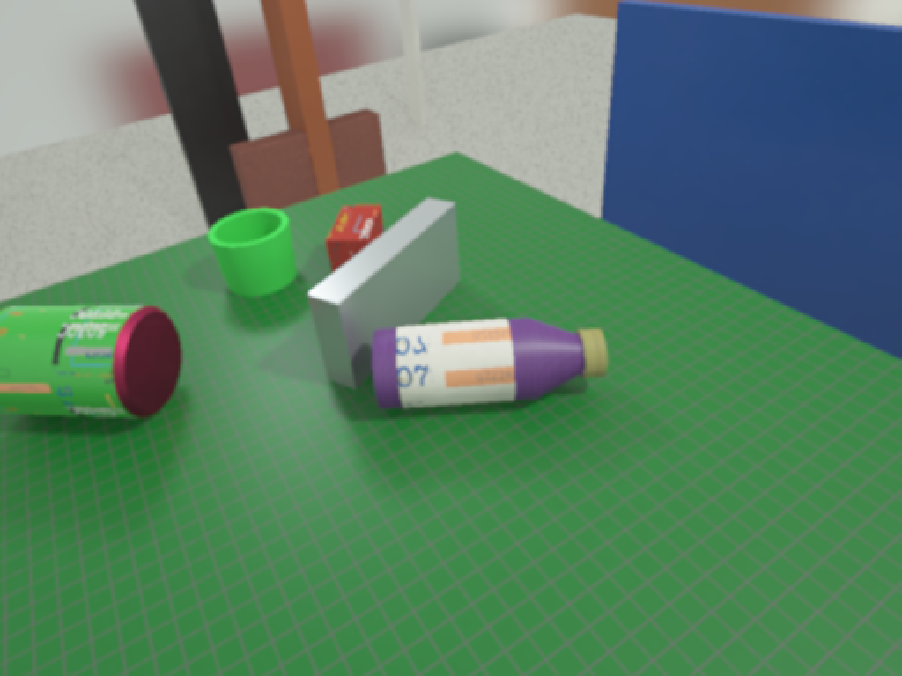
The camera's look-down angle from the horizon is 39 degrees.
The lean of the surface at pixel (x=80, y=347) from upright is 54 degrees.
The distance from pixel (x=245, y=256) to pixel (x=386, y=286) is 14.9cm.
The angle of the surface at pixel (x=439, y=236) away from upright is 0 degrees.
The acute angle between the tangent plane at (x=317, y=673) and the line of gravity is 90 degrees.
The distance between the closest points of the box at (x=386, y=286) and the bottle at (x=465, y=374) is 0.7cm.
